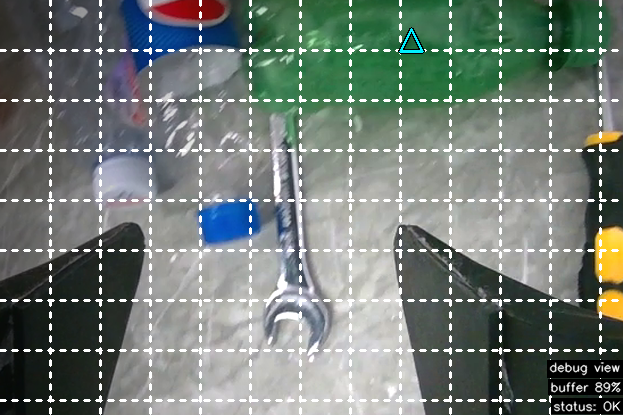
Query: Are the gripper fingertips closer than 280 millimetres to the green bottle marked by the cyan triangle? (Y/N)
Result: Y
